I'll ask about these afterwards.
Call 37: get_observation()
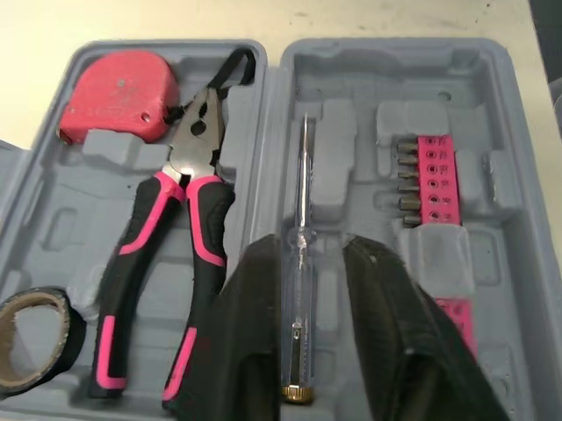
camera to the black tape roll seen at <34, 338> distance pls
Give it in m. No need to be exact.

approximately 0.15 metres

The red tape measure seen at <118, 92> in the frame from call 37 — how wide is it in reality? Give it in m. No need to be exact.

approximately 0.06 metres

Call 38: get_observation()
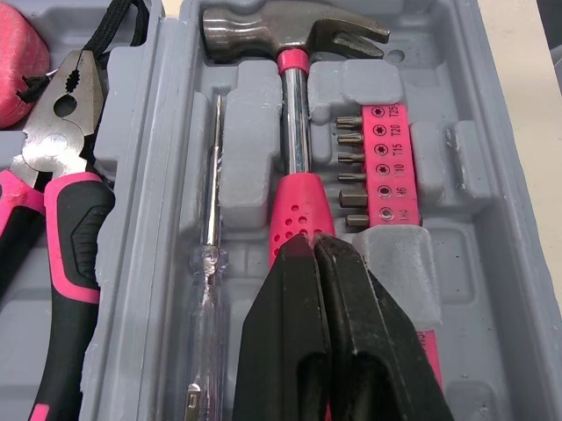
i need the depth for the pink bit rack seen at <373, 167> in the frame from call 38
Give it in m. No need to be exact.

approximately 0.12 metres

